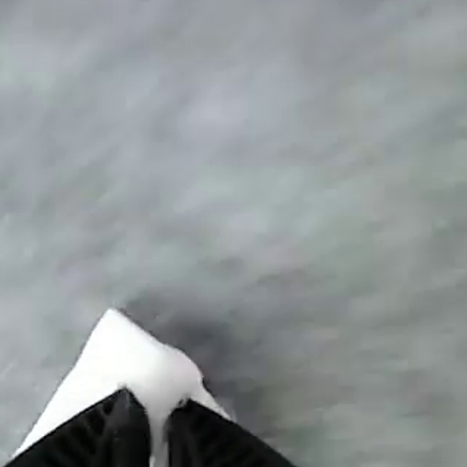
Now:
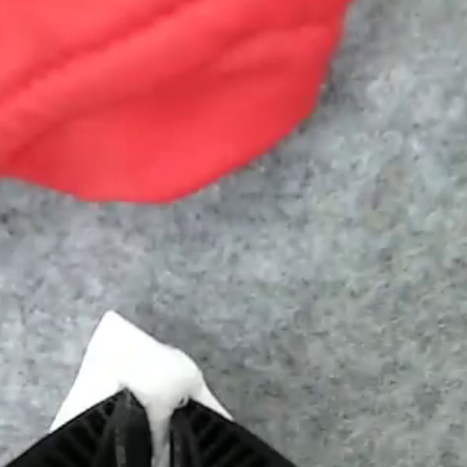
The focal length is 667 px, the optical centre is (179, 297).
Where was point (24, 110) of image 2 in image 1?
moved
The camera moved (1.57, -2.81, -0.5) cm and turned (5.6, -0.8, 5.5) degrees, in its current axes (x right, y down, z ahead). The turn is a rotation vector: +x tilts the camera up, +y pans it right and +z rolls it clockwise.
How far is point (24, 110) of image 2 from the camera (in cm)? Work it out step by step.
Match in image 1: it moved, so can't triangulate
Estimated depth ≈ 7.9 cm
